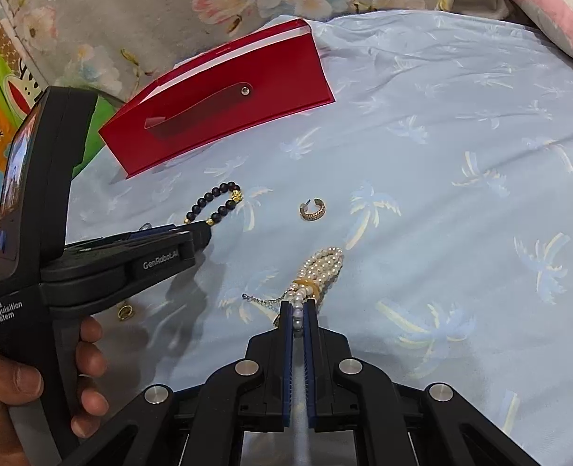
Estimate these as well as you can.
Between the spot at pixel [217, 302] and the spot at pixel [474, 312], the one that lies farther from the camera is the spot at pixel [217, 302].
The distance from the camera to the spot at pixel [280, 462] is 10 cm.
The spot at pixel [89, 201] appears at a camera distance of 41 cm.
